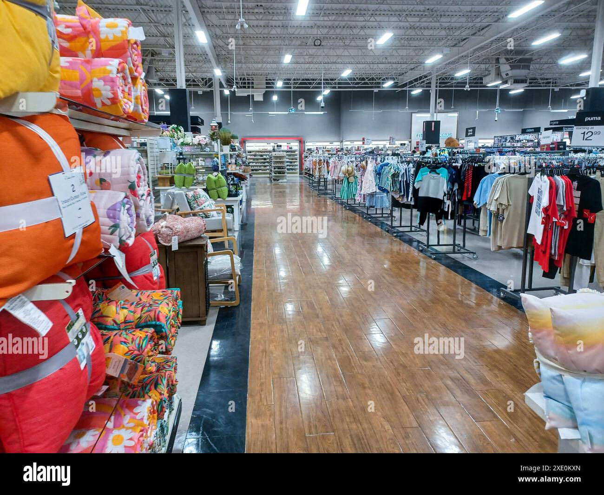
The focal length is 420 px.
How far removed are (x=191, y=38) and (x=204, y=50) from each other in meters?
1.75

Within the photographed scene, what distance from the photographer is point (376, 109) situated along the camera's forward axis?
2514cm

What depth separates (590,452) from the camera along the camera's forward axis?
3.53ft

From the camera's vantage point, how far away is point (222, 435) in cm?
238

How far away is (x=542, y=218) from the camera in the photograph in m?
4.09

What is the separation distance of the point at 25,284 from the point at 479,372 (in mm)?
3041

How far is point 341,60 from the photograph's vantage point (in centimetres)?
1892

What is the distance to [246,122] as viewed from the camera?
25.5 m

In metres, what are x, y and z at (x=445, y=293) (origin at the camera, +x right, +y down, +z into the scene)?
(1.66, 0.53, 4.86)

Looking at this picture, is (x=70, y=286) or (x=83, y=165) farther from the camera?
(x=83, y=165)

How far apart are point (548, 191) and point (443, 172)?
2.31 metres

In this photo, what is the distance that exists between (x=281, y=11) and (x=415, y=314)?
11531 millimetres

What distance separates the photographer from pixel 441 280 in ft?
17.6

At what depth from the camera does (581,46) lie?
16.6 m

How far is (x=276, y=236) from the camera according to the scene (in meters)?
8.30

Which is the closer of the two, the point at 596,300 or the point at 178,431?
the point at 596,300

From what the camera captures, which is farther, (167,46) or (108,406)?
(167,46)

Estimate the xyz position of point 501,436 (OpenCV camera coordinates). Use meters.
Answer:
(1.12, 1.06, 2.36)

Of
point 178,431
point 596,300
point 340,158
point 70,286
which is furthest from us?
point 340,158

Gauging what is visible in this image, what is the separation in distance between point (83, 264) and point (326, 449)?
63.0 inches

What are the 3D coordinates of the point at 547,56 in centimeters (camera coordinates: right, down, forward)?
(1086, -848, 1859)

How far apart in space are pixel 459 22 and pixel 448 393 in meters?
14.2

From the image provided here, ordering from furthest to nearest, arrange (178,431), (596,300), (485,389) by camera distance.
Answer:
(485,389), (178,431), (596,300)
